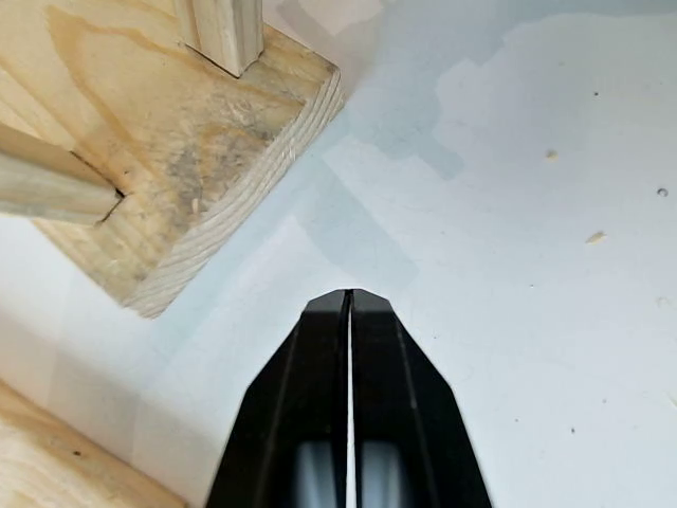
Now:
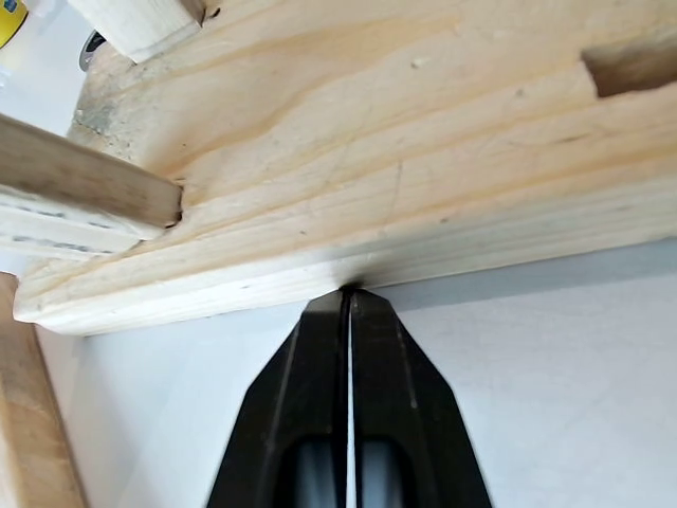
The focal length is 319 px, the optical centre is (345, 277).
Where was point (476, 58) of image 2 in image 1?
[183, 86]
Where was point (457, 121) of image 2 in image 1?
[177, 119]
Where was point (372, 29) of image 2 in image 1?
[125, 65]
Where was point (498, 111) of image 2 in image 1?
[195, 114]
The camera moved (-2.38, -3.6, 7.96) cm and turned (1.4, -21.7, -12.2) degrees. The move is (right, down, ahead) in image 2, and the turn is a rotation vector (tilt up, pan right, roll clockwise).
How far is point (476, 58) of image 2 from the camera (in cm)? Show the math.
Match in image 1: (183, 86)
Lens distortion: small
Corrected for the turn = (183, 86) rotated by (-1.4, 21.7, 12.2) degrees = (354, 97)
Shift in x = 354 - 476 = -122 px
Pixels from centre = 354 - 345 = 9 px
Depth = (focal length * move right - pixels from centre * move ahead) / shift = (319 * (-2.38) - 9 * 7.96) / (-122) = (-759.22 - 71.64) / (-122) = -830.86 / (-122) = 6.8 cm
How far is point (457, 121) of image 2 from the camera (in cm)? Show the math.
Match in image 1: (177, 119)
Lens distortion: small
Corrected for the turn = (177, 119) rotated by (-1.4, 21.7, 12.2) degrees = (342, 126)
Shift in x = 342 - 457 = -115 px
Pixels from centre = 342 - 345 = -3 px
Depth = (focal length * move right - pixels from centre * move ahead) / shift = (319 * (-2.38) - (-3) * 7.96) / (-115) = (-759.22 - (-23.88)) / (-115) = -735.34 / (-115) = 6.4 cm
